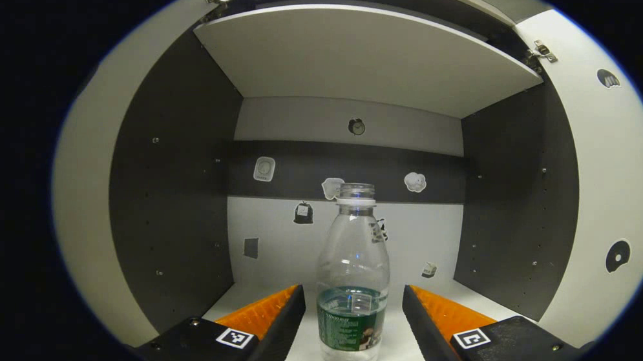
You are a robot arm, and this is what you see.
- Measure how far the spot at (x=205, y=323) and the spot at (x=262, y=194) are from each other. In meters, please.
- Approximately 0.299 m.
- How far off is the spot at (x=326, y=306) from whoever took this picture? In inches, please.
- Approximately 5.3 in.
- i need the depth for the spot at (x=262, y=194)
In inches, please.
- Approximately 14.2 in.
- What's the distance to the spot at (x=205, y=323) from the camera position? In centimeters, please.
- Approximately 6.9 cm.
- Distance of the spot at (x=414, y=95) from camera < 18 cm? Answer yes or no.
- No.
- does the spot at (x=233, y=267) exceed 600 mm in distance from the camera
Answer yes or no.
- No.
